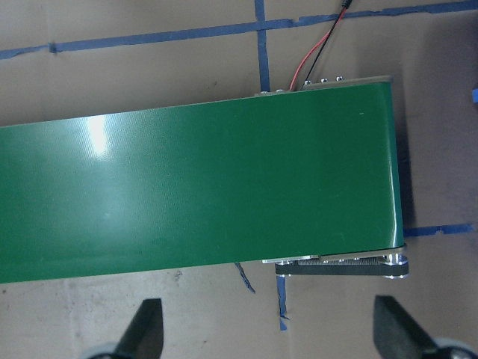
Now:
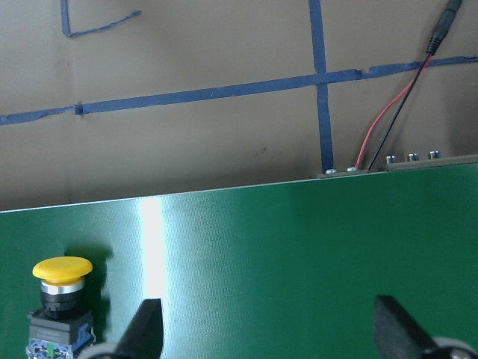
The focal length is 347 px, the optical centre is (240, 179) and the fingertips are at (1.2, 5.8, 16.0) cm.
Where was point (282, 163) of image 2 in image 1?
[230, 95]
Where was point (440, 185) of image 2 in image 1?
[350, 99]
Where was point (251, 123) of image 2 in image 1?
[204, 62]
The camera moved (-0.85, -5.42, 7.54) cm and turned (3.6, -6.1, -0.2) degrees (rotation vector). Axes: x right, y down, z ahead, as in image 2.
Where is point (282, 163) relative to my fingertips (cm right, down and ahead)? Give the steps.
In image 1: (230, 95)
Lens distortion: small
Without the rotation = (230, 95) rotated by (-3.6, 6.1, 0.2) degrees = (267, 118)
Shift in y = 118 - 163 = -45 px
Pixels from centre = 118 - 179 = -61 px
Depth = (focal length * move down - pixels from centre * move ahead) / shift = (347 * (-5.42) - (-61) * 7.54) / (-45) = (-1880.74 - (-459.94)) / (-45) = -1420.8 / (-45) = 31.6 cm
Right of the camera = (x - centre x) * depth / focal length = (282 - 240) * 31.6 / 347 = 3.8 cm
Down from the camera = (y - centre y) * depth / focal length = (163 - 179) * 31.6 / 347 = -1.5 cm
From the fingertips = (right, down, depth) - fingertips = (3.8, -1.5, 31.6) - (1.2, 5.8, 16.0) = (2.6, -7.3, 15.6) cm
Between the fingers? no
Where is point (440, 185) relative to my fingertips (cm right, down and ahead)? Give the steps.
In image 1: (350, 99)
Lens distortion: small
Without the rotation = (350, 99) rotated by (-3.6, 6.1, 0.2) degrees = (391, 119)
Shift in y = 119 - 185 = -66 px
Pixels from centre = 119 - 179 = -60 px
Depth = (focal length * move down - pixels from centre * move ahead) / shift = (347 * (-5.42) - (-60) * 7.54) / (-66) = (-1880.74 - (-452.4)) / (-66) = -1428.34 / (-66) = 21.6 cm
Right of the camera = (x - centre x) * depth / focal length = (440 - 240) * 21.6 / 347 = 12.4 cm
Down from the camera = (y - centre y) * depth / focal length = (185 - 179) * 21.6 / 347 = 0.4 cm
From the fingertips = (right, down, depth) - fingertips = (12.4, 0.4, 21.6) - (1.2, 5.8, 16.0) = (11.2, -5.4, 5.6) cm
Between the fingers? no
